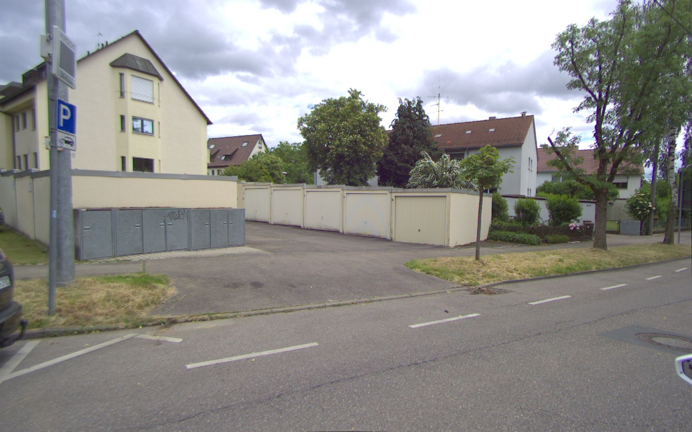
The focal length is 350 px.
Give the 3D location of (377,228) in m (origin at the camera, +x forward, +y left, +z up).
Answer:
(17.62, -1.46, -0.48)

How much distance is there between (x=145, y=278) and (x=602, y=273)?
11.9m

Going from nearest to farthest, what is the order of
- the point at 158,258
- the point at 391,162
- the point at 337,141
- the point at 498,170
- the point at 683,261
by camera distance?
the point at 158,258, the point at 498,170, the point at 683,261, the point at 337,141, the point at 391,162

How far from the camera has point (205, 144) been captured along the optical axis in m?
30.0

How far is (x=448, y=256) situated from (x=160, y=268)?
25.8 ft

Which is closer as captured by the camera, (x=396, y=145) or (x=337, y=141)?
(x=337, y=141)

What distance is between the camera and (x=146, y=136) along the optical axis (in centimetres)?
2556

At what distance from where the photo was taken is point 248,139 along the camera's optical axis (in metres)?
69.9

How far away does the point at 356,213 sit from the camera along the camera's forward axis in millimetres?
18369

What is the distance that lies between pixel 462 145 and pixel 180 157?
926 inches

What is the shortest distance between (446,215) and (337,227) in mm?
6136

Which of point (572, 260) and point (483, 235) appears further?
point (483, 235)

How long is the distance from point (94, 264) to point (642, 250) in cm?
1947

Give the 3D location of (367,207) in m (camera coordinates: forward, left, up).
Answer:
(17.91, -0.96, 0.53)

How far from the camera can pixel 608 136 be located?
15313mm

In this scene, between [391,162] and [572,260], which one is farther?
[391,162]

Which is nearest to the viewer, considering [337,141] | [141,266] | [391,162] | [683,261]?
[141,266]

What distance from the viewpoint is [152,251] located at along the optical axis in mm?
10117

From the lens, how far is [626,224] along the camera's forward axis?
27611 millimetres

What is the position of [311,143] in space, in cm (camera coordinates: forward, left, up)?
(2646, 280, 542)

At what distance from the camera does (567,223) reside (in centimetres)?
2029

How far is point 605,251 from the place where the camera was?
13720 mm

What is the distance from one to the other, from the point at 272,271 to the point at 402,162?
19.9 m
